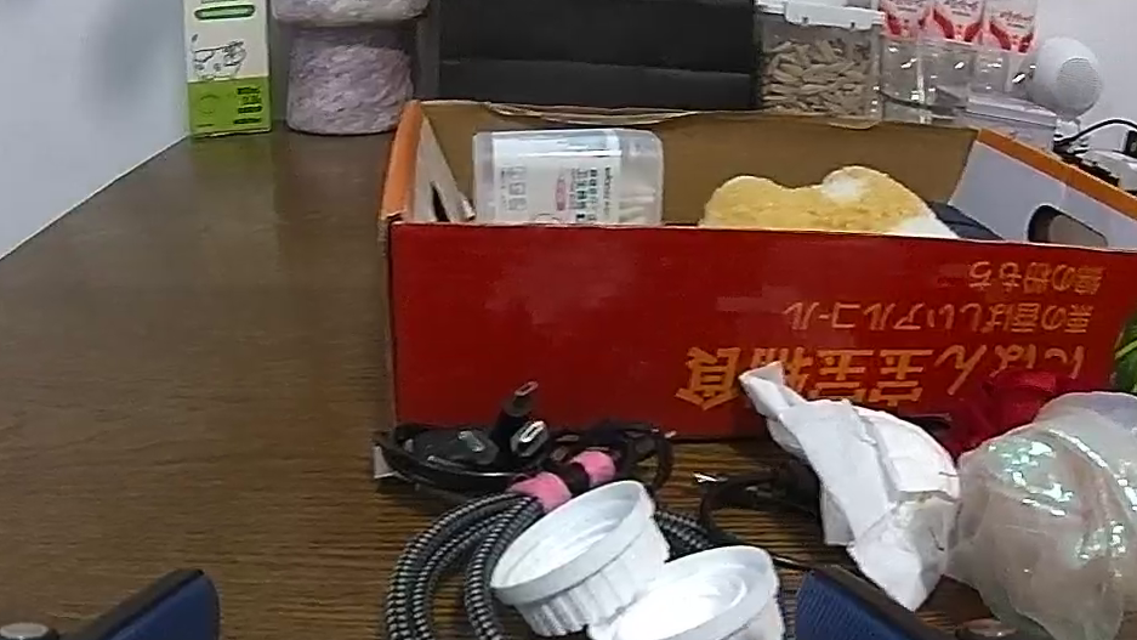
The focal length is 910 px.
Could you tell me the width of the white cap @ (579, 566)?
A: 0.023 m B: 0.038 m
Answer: B
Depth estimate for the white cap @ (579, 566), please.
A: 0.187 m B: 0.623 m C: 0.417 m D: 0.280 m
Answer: A
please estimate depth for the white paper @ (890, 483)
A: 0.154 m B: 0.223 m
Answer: B
